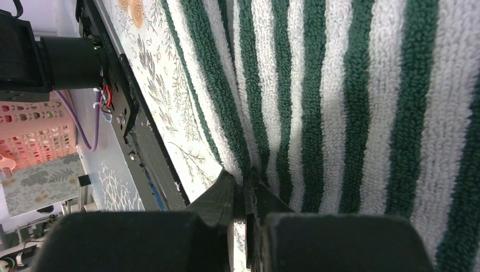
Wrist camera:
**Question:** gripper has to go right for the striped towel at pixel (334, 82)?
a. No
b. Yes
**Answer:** b

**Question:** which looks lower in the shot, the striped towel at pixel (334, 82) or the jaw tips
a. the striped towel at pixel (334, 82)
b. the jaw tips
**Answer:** b

